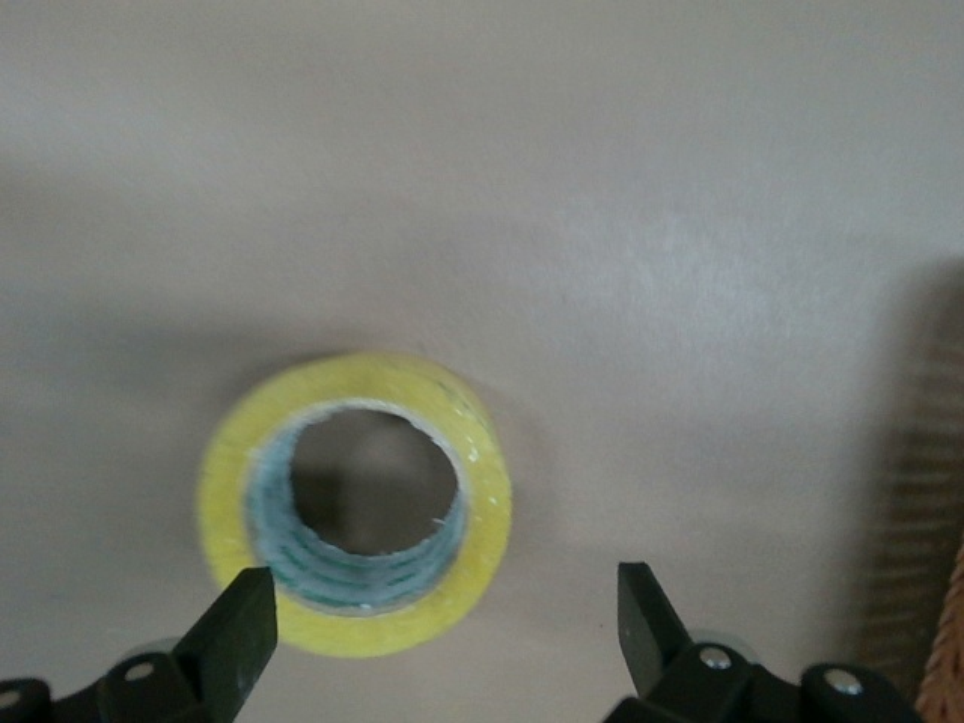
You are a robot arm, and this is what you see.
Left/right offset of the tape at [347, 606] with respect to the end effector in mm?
40 millimetres left.
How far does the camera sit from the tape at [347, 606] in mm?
Around 217 millimetres.
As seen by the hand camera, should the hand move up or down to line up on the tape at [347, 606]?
Down.
